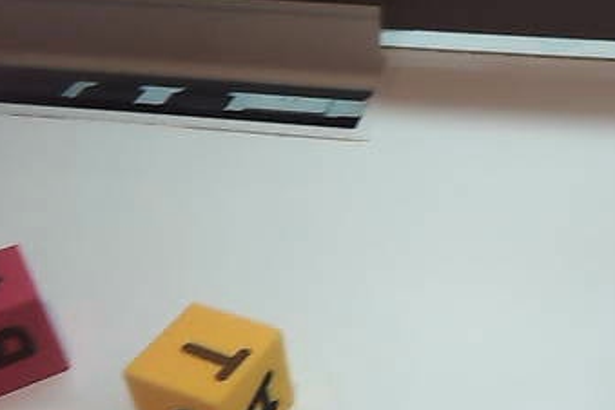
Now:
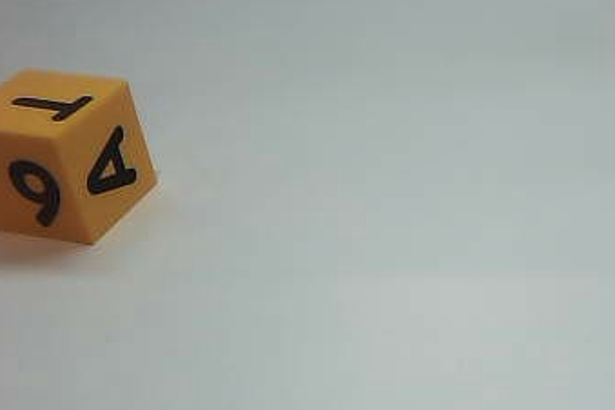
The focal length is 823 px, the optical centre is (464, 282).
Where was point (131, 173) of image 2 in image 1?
[274, 404]
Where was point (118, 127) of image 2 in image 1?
[269, 371]
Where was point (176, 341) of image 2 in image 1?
out of view
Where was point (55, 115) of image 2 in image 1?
[218, 372]
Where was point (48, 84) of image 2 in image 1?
[212, 326]
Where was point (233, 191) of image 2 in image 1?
out of view
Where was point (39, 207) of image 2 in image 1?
out of view
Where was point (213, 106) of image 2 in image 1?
[346, 303]
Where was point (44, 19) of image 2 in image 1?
[200, 165]
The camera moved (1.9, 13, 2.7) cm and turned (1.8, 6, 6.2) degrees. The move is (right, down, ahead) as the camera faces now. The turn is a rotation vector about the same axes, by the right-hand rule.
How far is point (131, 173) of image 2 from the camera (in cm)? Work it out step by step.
Same point in image 1: (274, 404)
Lens distortion: small
Without the rotation = (274, 404) rotated by (-1.8, -6, -6.2) degrees = (196, 460)
Shift in y = 460 - 173 = 287 px
Pixels from centre = 460 - 282 = 178 px
Depth = (focal length · move down - pixels from centre · move ahead) / shift = (823 · 13 - 178 · 2.7) / 287 = (10699 - 480.6) / 287 = 10218.4 / 287 = 35.6 cm
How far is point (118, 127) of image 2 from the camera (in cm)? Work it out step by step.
Same point in image 1: (269, 371)
Lens distortion: small
Without the rotation = (269, 371) rotated by (-1.8, -6, -6.2) degrees = (187, 426)
Shift in y = 426 - 127 = 299 px
Pixels from centre = 426 - 282 = 144 px
Depth = (focal length · move down - pixels from centre · move ahead) / shift = (823 · 13 - 144 · 2.7) / 299 = (10699 - 388.8) / 299 = 10310.2 / 299 = 34.5 cm
